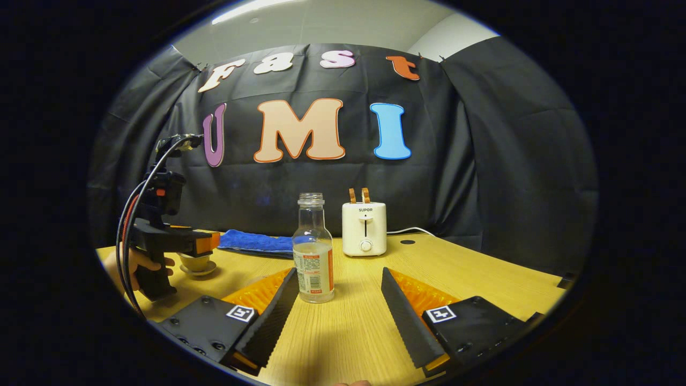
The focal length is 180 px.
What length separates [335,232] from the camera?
704mm

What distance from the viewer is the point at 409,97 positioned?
0.695 metres

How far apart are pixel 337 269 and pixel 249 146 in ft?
2.163

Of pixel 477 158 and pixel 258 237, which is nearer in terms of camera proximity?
pixel 258 237

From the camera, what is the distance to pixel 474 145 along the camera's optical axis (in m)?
0.658

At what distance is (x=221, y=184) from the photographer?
2.117 feet

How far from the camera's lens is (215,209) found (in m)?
0.645

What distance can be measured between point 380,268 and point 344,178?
426mm

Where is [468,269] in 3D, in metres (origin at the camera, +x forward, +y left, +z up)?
(0.293, -0.294, -0.193)

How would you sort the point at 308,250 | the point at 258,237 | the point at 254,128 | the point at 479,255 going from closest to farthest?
1. the point at 308,250
2. the point at 479,255
3. the point at 258,237
4. the point at 254,128

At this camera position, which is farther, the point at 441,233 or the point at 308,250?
the point at 441,233

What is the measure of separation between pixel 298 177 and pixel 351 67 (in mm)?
745

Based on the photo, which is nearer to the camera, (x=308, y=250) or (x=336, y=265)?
(x=308, y=250)

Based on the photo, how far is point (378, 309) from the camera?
0.212 m

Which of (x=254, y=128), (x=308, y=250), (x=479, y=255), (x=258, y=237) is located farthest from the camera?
(x=254, y=128)

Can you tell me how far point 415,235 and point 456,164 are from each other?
42.4 centimetres

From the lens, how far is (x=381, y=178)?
0.686 metres

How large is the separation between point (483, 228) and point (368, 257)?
61.9 centimetres

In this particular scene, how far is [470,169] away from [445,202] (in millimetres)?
241

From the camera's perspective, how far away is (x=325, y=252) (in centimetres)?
23.7

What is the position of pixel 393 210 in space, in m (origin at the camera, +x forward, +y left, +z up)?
(0.697, -0.208, -0.063)

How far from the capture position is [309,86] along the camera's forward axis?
65.7 cm

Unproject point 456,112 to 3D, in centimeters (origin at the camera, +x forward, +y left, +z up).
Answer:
(68.1, -61.8, 52.9)
